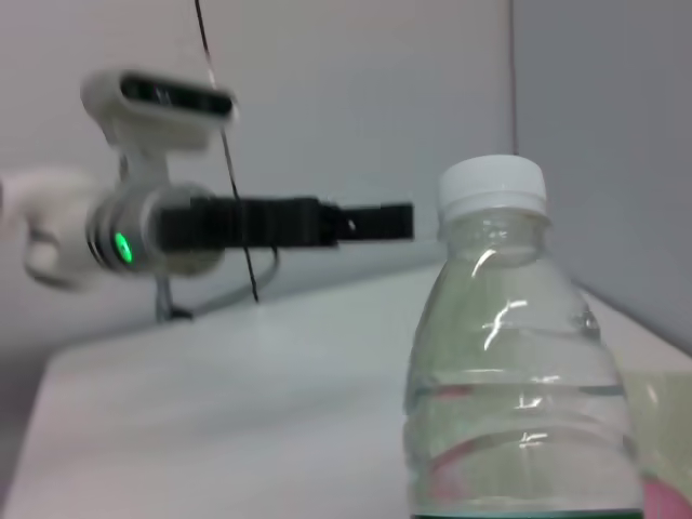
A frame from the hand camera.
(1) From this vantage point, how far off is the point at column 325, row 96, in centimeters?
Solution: That's 75.9 cm.
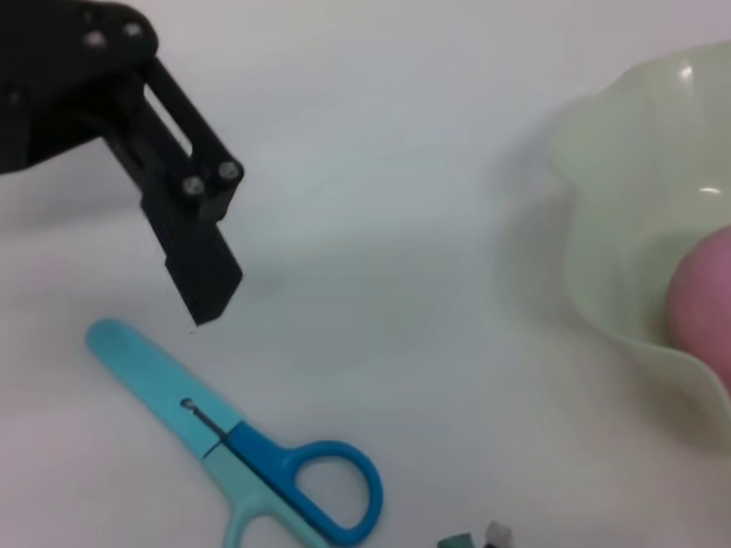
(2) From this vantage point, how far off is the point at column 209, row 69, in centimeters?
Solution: That's 35.9 cm.
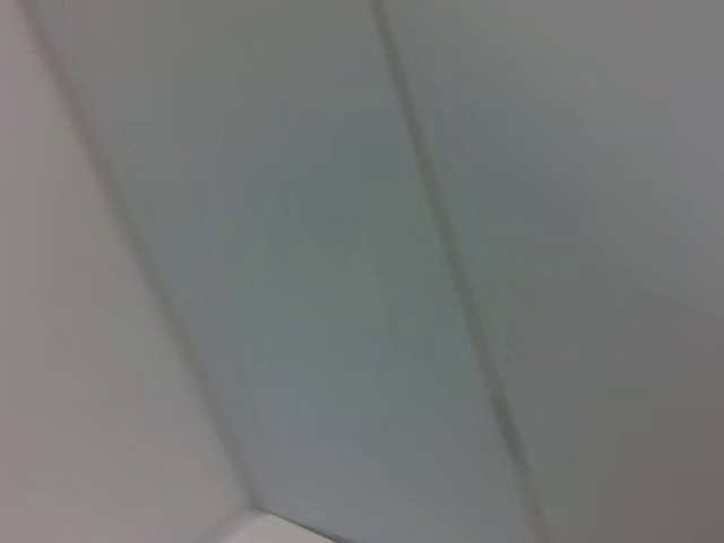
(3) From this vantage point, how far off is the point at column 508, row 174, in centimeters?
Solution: That's 37.9 cm.
